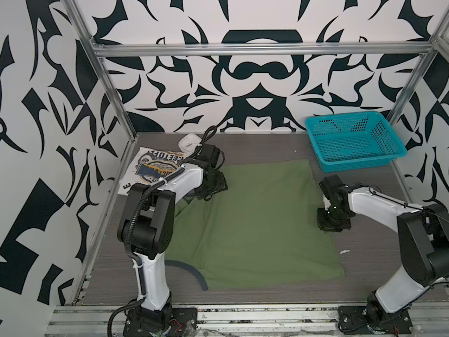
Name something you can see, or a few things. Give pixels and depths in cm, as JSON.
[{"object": "green tank top", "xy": [268, 226], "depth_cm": 94.5}, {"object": "teal plastic basket", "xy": [361, 139], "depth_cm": 121.7}, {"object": "aluminium cage frame", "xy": [102, 51], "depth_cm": 95.3}]
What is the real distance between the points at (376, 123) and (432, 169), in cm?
30.8
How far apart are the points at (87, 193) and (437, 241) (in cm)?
103.3
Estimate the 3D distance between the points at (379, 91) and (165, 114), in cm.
93.5
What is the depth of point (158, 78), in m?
1.074
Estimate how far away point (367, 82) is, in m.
1.085
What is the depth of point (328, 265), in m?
0.842
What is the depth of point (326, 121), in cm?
116.7
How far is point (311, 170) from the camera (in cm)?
108.9
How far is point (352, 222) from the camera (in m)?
0.843
